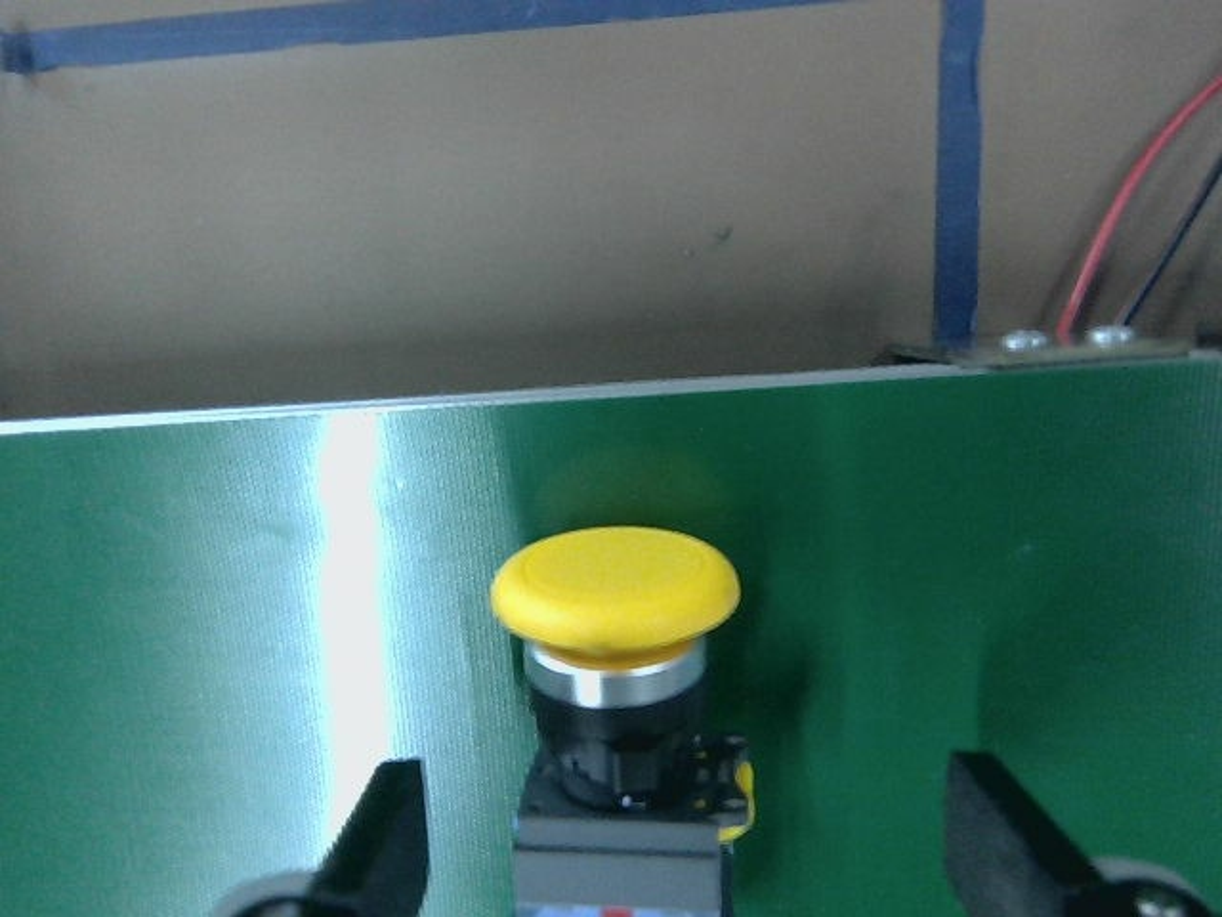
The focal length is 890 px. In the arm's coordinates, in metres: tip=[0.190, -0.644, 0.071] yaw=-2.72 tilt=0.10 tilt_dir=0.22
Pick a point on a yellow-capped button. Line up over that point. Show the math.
Yellow-capped button: at (617, 593)
Spot straight below the gripper: (680, 778)
Gap right in the image ≈ -0.009 m
Gap up in the image ≈ 0.038 m
Image right, in the arm's axes = (cos(yaw), sin(yaw)) = (cos(-2.72), sin(-2.72)) = (-0.912, -0.409)
Image up, in the arm's axes = (-sin(yaw), cos(yaw)) = (0.409, -0.912)
Move = gap right * image right + gap up * image up = -0.009 * (-0.912, -0.409) + 0.038 * (0.409, -0.912) = (0.024, -0.031) m
Target = tip + move = (0.190, -0.644) + (0.024, -0.031) = (0.214, -0.675) m
Distance to move = sqrt(0.024^2 + (-0.031)^2) = 0.039 m
Already lined up (within 0.02 m)? 0.039 >= 0.02, so no
